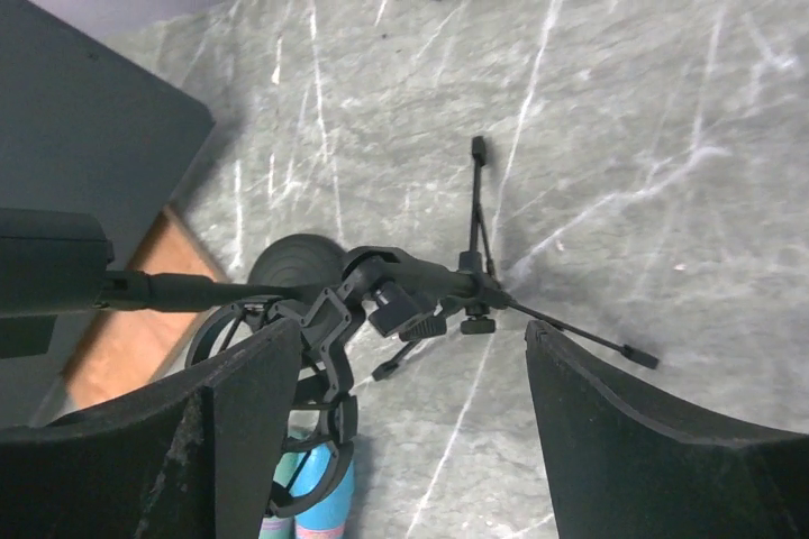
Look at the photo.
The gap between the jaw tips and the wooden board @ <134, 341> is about 43.7 centimeters.
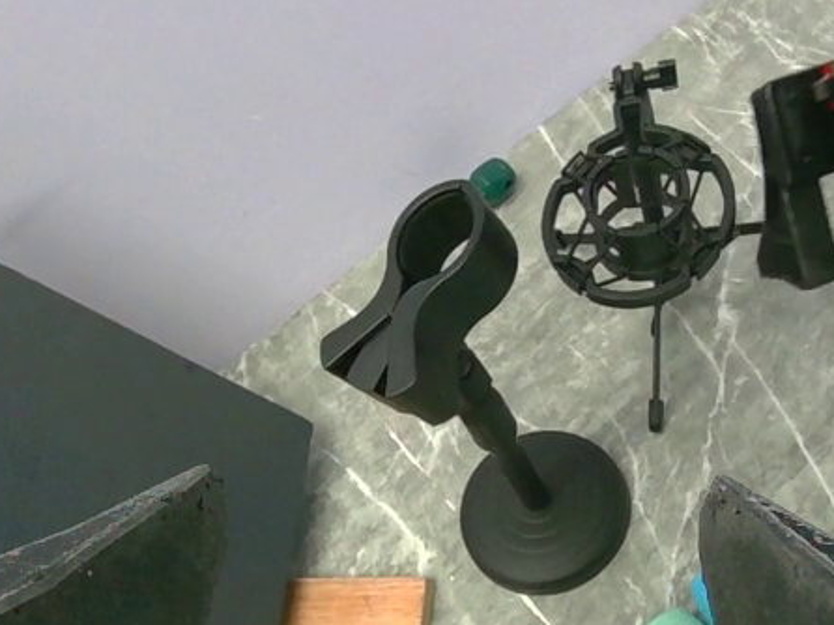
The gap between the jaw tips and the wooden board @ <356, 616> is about 38.9 centimeters.
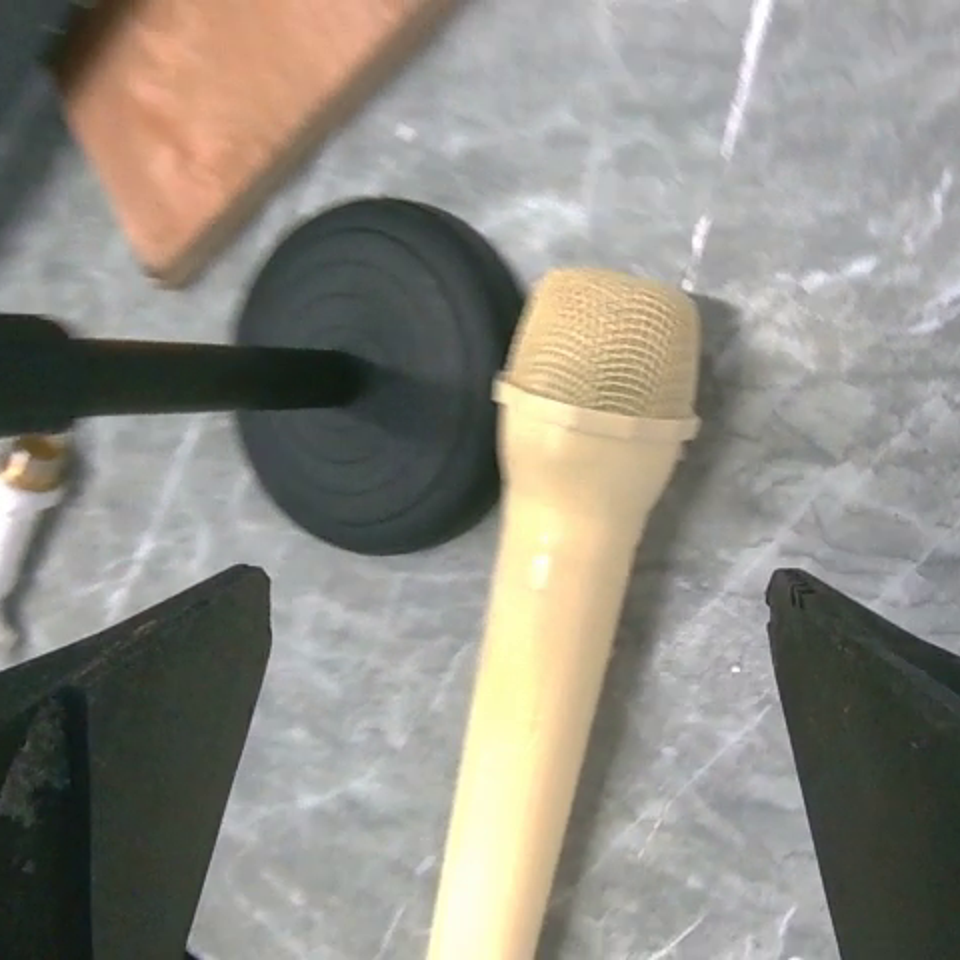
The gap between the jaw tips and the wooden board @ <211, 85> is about 22.3 centimeters.
